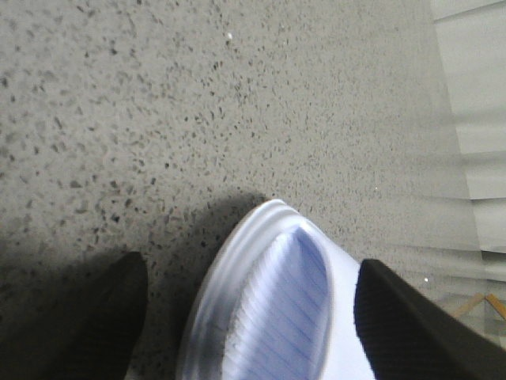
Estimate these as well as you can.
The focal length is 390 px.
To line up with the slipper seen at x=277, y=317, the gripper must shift right.
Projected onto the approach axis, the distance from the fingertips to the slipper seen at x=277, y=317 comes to 3.3 cm.
